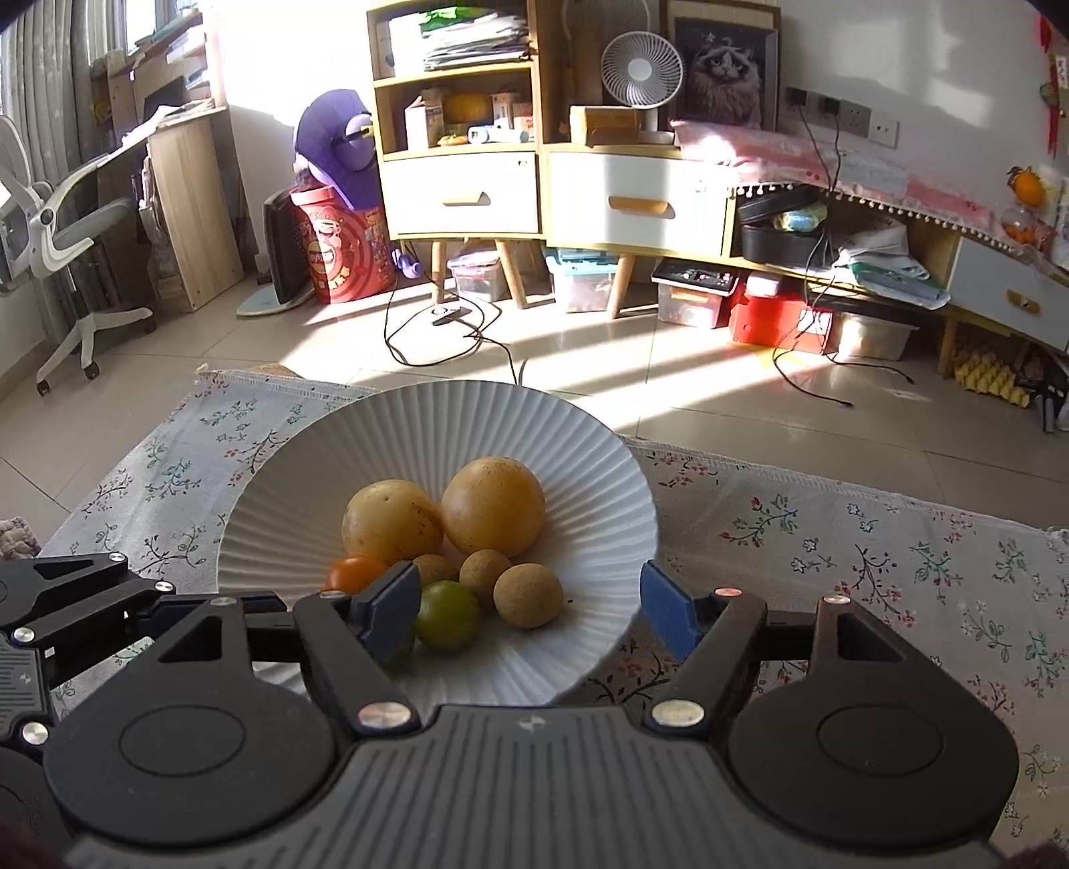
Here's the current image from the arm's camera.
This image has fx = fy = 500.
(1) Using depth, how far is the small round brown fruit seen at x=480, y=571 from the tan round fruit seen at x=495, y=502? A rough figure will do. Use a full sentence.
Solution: A straight line from the small round brown fruit seen at x=480, y=571 to the tan round fruit seen at x=495, y=502 would be 0.03 m long.
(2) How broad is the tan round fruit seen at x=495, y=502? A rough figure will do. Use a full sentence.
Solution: A grasp on the tan round fruit seen at x=495, y=502 requires a jaw opening of about 0.05 m.
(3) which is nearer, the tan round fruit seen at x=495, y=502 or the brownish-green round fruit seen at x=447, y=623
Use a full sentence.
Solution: In the depth comparison of the tan round fruit seen at x=495, y=502 and the brownish-green round fruit seen at x=447, y=623, the closer one is the brownish-green round fruit.
